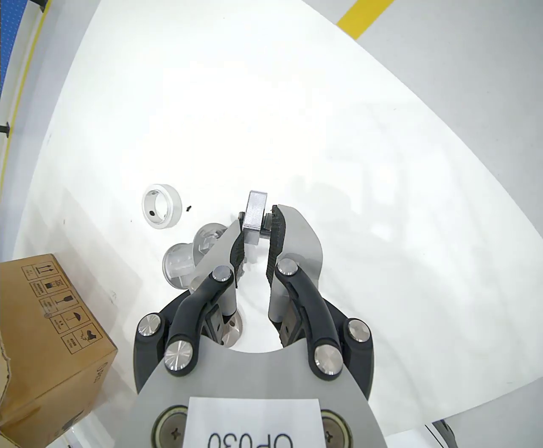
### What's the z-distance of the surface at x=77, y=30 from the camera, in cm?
134.9 cm.

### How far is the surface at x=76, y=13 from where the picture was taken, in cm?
134.3 cm.

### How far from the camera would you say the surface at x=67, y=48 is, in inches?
55.9 in.

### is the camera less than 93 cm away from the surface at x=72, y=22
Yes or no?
No.

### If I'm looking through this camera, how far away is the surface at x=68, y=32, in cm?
140.1 cm.

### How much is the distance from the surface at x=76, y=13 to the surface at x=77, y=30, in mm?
167 mm.

